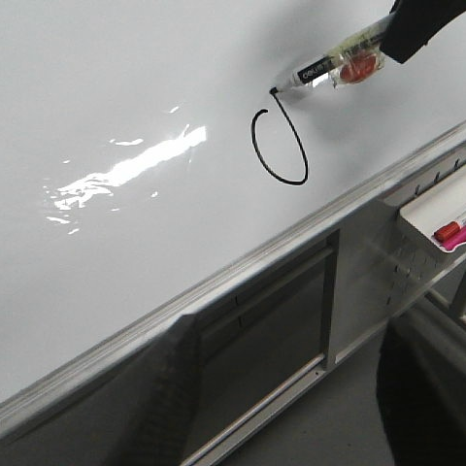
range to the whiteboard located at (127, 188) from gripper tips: 9.9 inches
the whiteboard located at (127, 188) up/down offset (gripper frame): down by 1.1 inches
